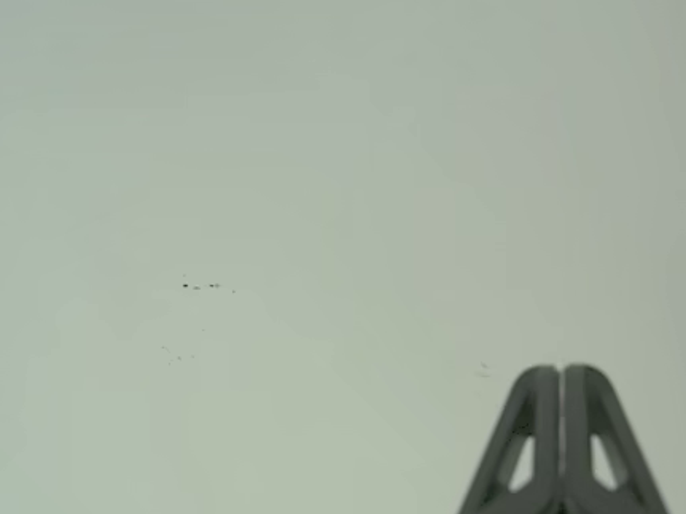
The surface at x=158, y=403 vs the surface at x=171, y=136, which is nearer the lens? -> the surface at x=171, y=136
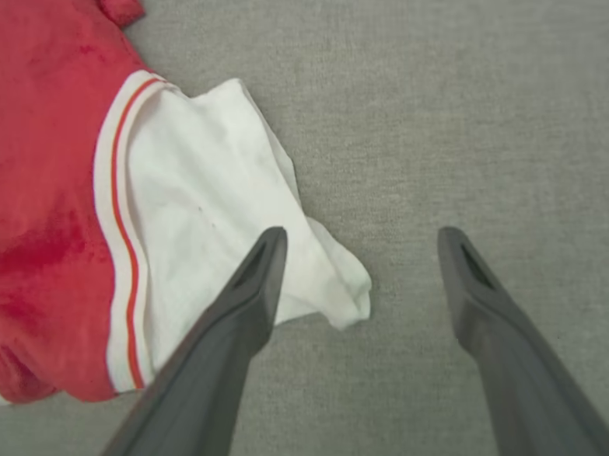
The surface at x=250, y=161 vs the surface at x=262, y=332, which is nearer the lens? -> the surface at x=262, y=332
